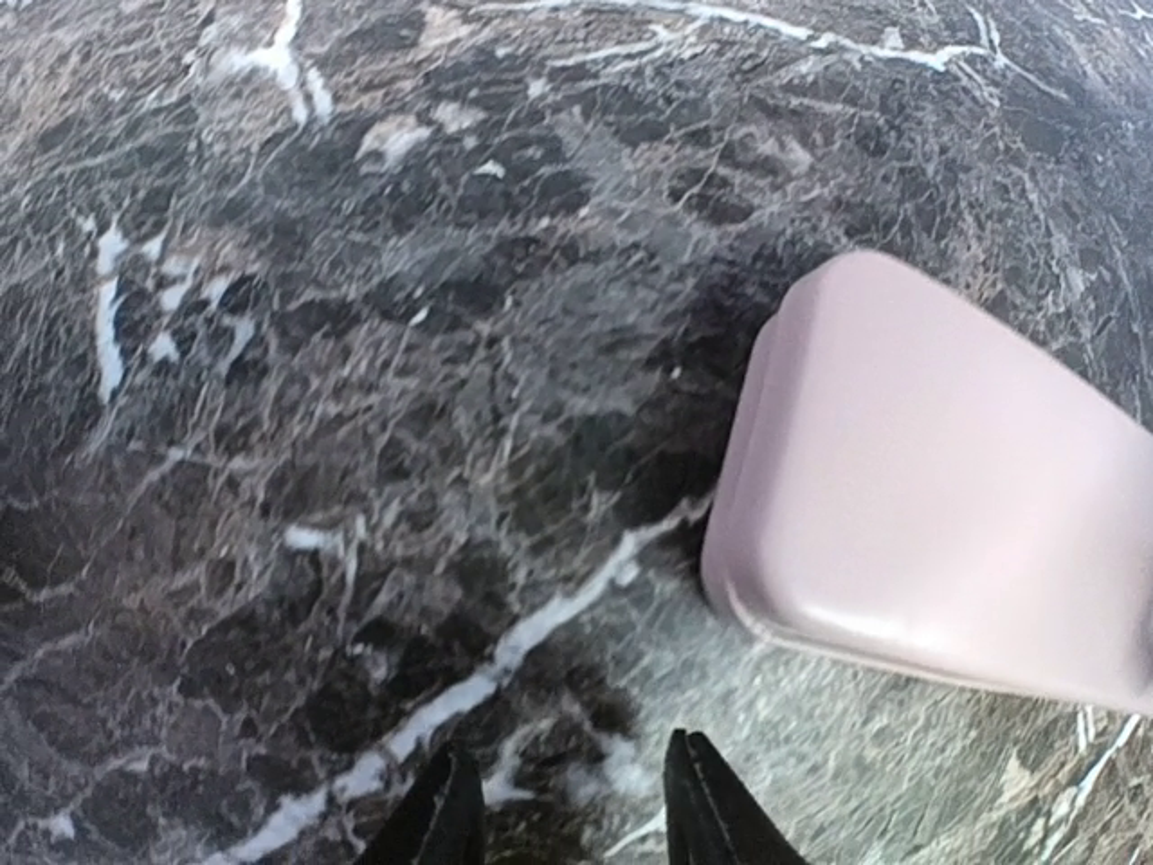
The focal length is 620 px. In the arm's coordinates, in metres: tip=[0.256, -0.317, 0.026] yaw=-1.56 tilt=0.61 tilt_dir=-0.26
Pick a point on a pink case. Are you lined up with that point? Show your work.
Pink case: pixel (934, 505)
Going straight down, the gripper lands at: (561, 737)
Error right in the picture ≈ 0.057 m
Error up in the picture ≈ 0.040 m
Picture right, in the arm's axes = (cos(yaw), sin(yaw)) = (cos(-1.56), sin(-1.56)) = (0.011, -1.000)
Picture up, in the arm's axes = (-sin(yaw), cos(yaw)) = (1.000, 0.011)
Move = error right * picture right + error up * picture up = 0.057 * (0.011, -1.000) + 0.040 * (1.000, 0.011) = (0.041, -0.057) m
Target = tip + move = (0.256, -0.317) + (0.041, -0.057) = (0.297, -0.374) m
Length of the move = sqrt(0.041^2 + (-0.057)^2) = 0.070 m
Lined up (within 0.02 m)? 0.070 >= 0.02, so no
